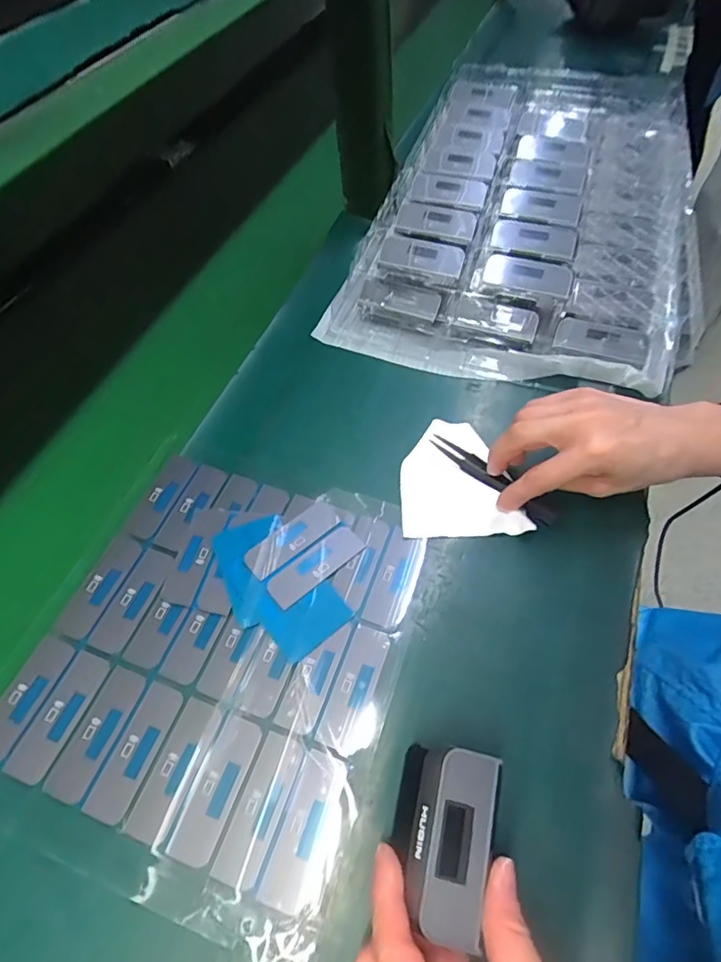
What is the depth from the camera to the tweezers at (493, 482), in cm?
37.7
